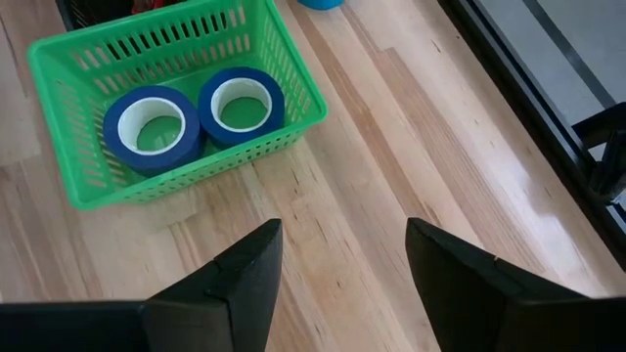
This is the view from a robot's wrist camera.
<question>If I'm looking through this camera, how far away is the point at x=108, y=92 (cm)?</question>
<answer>about 23.3cm</answer>
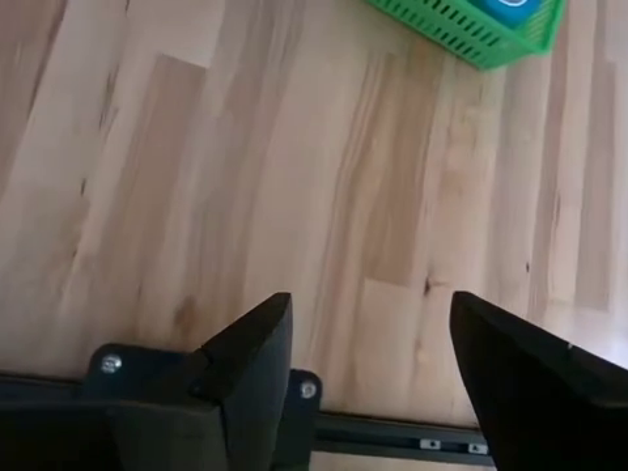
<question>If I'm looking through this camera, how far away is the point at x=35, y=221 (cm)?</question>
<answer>about 24.3cm</answer>
